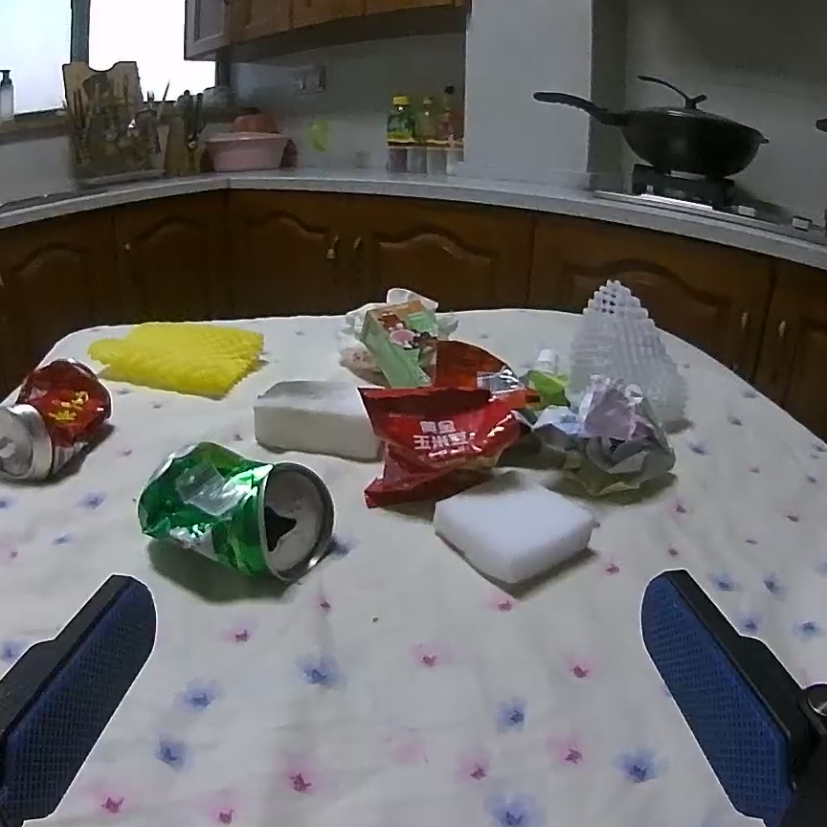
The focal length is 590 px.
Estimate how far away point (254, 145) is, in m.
1.872
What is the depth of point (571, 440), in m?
0.318
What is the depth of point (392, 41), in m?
1.655
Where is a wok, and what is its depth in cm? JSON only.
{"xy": [687, 139], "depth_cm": 100.6}
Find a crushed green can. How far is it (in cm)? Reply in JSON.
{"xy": [233, 507], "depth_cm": 24.5}
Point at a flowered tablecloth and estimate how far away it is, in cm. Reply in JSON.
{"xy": [405, 737], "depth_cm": 18.5}
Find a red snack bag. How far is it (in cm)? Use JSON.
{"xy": [438, 450], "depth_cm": 29.2}
